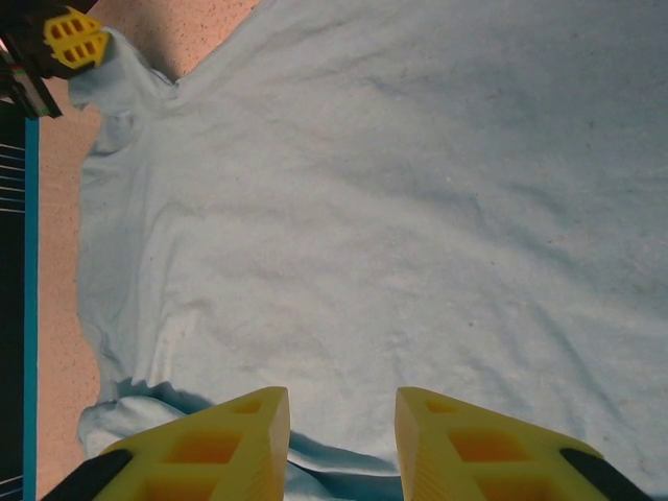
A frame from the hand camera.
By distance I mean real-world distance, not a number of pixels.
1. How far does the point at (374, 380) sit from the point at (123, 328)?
about 32.3 centimetres
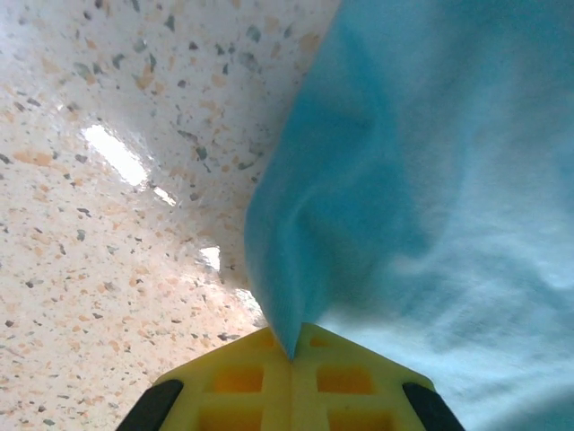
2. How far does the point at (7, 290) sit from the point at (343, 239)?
about 9.4 centimetres
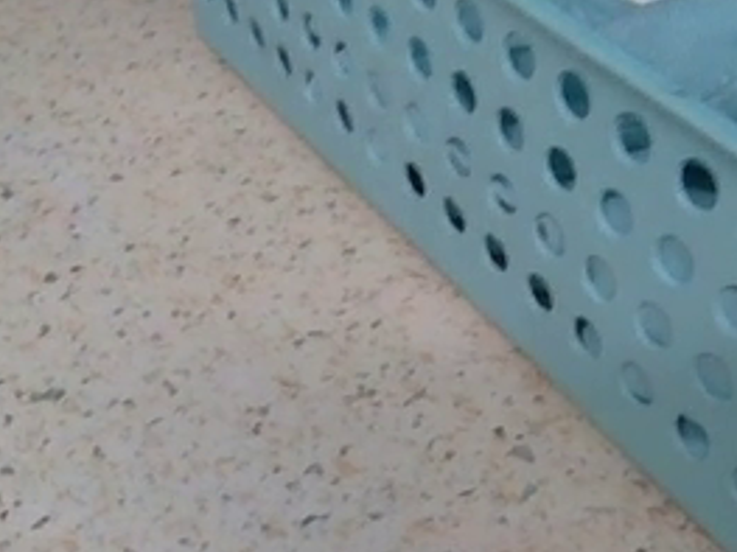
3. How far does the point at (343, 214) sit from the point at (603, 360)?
about 9.1 centimetres
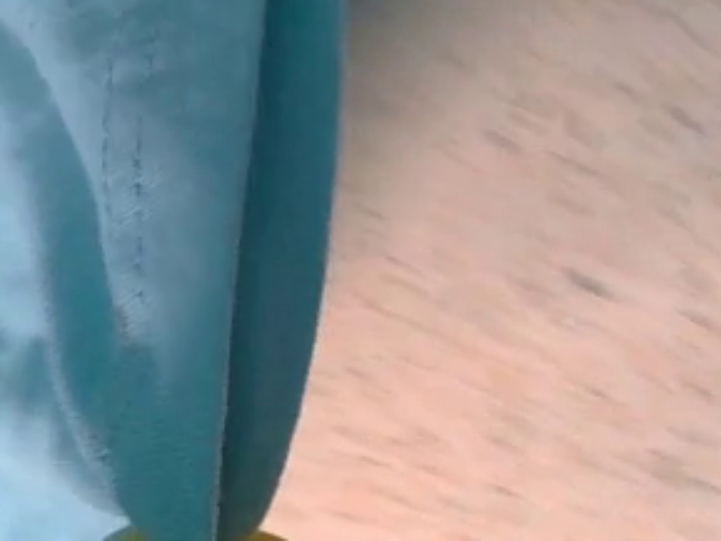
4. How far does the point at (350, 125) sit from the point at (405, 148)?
about 1.4 centimetres
